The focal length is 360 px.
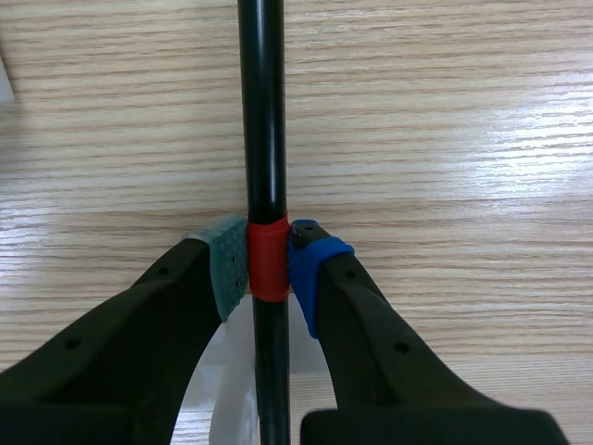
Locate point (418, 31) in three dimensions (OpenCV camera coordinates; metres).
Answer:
(0.036, -0.059, 0.112)

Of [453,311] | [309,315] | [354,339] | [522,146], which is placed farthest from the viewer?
[453,311]

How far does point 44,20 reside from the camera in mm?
109

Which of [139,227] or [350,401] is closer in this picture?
[350,401]

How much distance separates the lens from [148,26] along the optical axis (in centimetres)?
11.0

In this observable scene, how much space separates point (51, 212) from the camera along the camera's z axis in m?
0.136

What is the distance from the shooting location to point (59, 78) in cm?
11.6

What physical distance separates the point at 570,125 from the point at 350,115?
7.8 centimetres

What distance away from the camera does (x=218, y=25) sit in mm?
111

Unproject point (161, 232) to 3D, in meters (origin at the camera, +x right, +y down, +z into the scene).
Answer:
(-0.055, 0.005, 0.141)

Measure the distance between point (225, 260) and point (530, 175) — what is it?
11.4cm

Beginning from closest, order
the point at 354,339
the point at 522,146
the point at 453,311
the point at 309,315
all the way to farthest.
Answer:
the point at 354,339
the point at 309,315
the point at 522,146
the point at 453,311

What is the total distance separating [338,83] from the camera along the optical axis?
0.388 feet

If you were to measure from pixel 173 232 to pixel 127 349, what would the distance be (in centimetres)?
8.1

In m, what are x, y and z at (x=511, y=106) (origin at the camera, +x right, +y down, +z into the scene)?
(0.071, -0.039, 0.122)

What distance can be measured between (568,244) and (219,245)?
13.9 centimetres

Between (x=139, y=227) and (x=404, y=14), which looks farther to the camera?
(x=139, y=227)

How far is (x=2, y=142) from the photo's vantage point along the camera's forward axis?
125 millimetres

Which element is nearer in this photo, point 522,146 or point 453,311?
point 522,146

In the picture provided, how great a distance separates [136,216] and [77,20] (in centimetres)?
6.6

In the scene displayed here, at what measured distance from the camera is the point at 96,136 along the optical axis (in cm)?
12.5

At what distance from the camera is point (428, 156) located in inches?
5.08

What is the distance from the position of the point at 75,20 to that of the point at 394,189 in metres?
0.117
